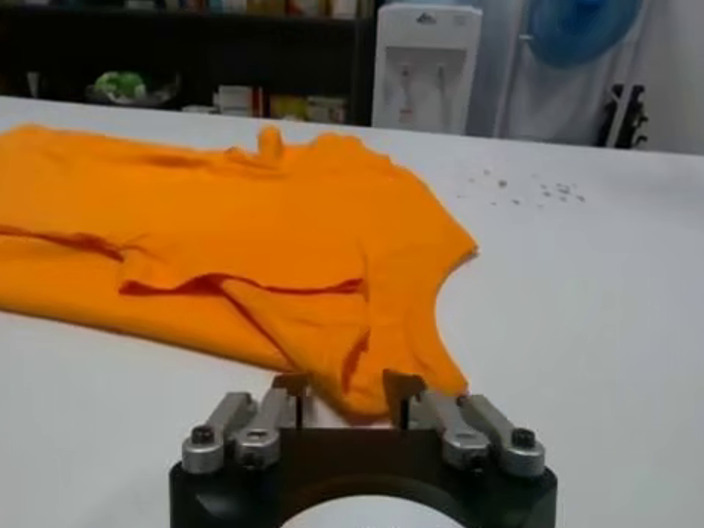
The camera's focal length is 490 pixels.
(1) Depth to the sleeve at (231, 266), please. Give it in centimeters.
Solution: Roughly 31.4 centimeters
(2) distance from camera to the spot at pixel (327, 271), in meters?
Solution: Roughly 0.316 meters
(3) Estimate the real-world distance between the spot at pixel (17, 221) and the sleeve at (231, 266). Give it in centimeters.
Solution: Roughly 19.6 centimeters
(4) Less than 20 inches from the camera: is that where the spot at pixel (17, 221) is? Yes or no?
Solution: Yes
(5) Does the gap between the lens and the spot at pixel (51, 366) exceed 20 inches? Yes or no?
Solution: No
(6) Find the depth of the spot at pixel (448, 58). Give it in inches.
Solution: Roughly 56.9 inches
